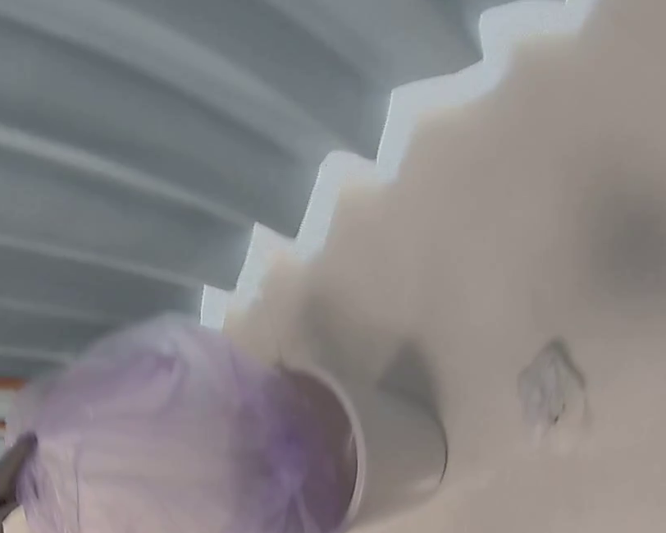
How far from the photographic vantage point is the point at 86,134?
0.514m

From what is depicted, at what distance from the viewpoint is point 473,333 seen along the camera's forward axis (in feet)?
1.957

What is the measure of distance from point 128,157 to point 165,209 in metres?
0.194

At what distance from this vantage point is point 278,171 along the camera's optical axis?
0.765 metres

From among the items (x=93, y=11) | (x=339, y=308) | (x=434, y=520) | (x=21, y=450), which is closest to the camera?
(x=21, y=450)

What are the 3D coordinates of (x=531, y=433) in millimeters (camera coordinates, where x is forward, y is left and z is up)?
(504, -256, -188)

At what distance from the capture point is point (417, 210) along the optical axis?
0.715 meters

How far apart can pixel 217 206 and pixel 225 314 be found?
13.27 inches

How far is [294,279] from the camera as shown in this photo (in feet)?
2.783

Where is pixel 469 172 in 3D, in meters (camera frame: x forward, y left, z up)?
(0.673, -0.207, 0.144)

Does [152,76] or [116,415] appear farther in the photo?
[152,76]

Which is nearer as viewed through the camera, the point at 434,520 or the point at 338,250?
the point at 434,520

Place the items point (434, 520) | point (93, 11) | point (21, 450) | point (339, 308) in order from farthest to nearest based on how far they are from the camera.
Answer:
point (339, 308) > point (434, 520) > point (93, 11) > point (21, 450)

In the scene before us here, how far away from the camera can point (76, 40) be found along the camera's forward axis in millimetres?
478

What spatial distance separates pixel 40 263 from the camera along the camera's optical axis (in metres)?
0.695

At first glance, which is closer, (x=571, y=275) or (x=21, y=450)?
(x=21, y=450)

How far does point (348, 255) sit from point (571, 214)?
1.184 feet

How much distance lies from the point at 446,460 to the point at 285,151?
55.4cm

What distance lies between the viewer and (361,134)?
2.355 feet

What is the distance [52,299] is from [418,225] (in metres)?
0.695

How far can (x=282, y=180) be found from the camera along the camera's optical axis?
77.5 centimetres

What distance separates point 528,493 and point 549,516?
38 millimetres

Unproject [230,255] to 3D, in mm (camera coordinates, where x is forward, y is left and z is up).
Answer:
(874, 208, 27)
